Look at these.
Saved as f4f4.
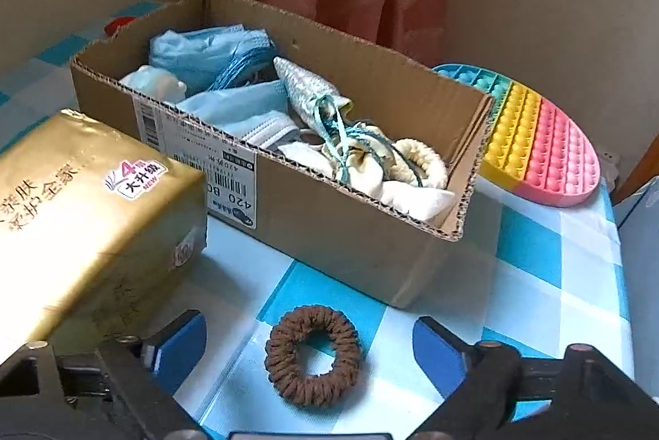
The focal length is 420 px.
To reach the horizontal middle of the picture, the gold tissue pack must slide right.
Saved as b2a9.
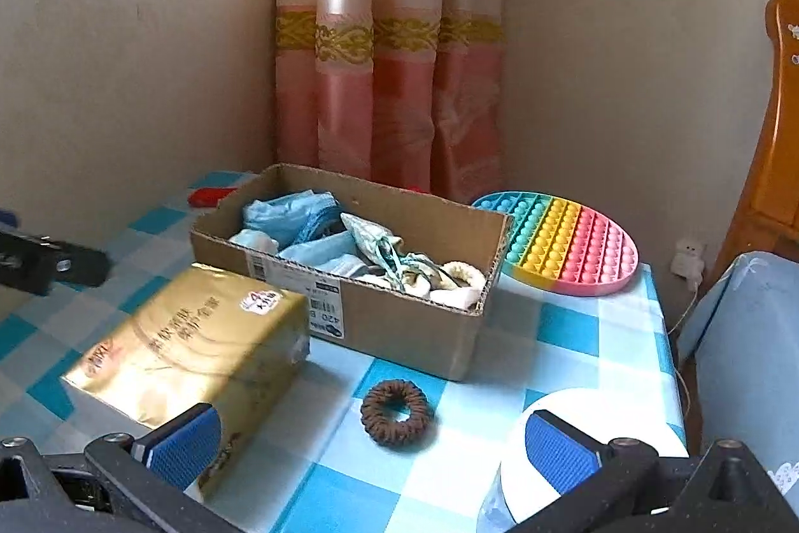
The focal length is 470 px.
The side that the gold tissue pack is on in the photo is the left.
